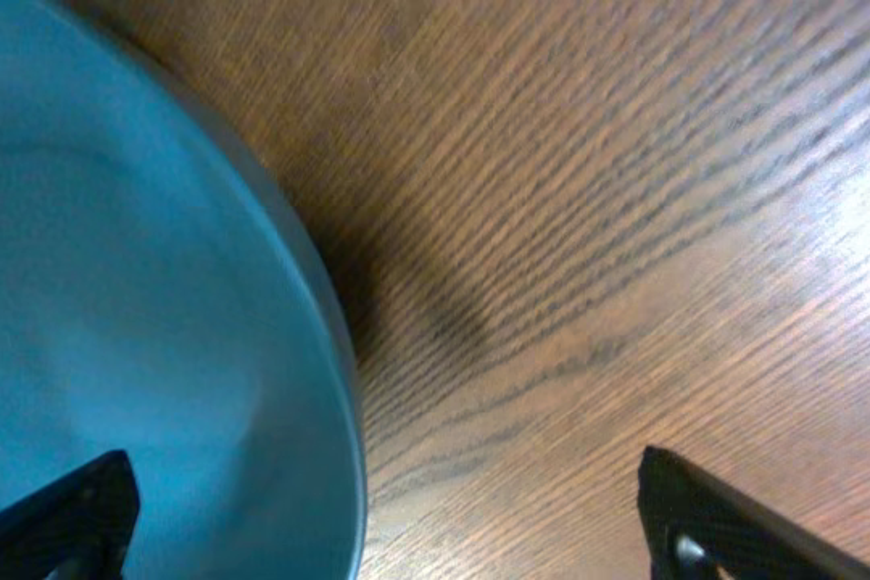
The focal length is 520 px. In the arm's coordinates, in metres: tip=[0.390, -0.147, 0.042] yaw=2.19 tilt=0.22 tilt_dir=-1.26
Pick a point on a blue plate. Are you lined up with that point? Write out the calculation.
Blue plate: pixel (102, 314)
Where the gripper would land: (414, 353)
Gap right in the picture ≈ -0.092 m
Gap up in the picture ≈ 0.003 m
Picture right, in the arm's axes = (cos(yaw), sin(yaw)) = (cos(2.19), sin(2.19)) = (-0.580, 0.814)
Picture up, in the arm's axes = (-sin(yaw), cos(yaw)) = (-0.814, -0.580)
Move = gap right × picture right + gap up × picture up = -0.092 × (-0.580, 0.814) + 0.003 × (-0.814, -0.580) = (0.051, -0.077) m
Target = tip + move = (0.390, -0.147) + (0.051, -0.077) = (0.441, -0.224) m
Distance to move = √(0.051² + (-0.077)²) = 0.092 m
Lined up (within 0.02 m)? 0.092 ≥ 0.02, so no
